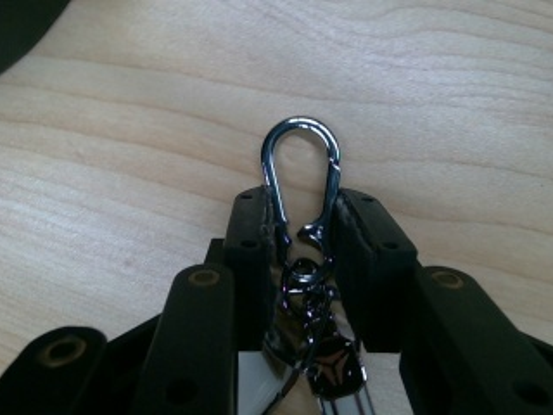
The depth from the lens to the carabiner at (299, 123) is 4.2 inches.
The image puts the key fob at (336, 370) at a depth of 3.6 inches.
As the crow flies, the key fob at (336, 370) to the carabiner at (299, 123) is 2.6 inches.
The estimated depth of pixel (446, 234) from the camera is 4.3 inches.
